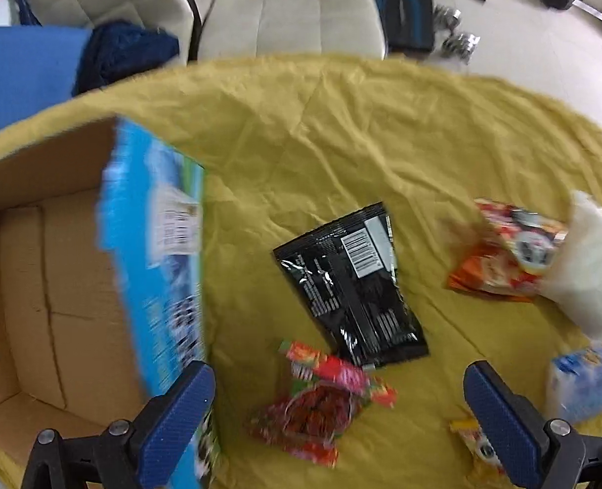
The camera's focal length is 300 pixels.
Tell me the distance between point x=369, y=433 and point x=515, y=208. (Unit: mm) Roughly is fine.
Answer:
225mm.
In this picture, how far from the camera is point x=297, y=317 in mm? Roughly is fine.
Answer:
223mm.
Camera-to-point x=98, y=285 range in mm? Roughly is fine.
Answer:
230mm.
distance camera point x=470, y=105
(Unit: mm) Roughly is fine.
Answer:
213mm.
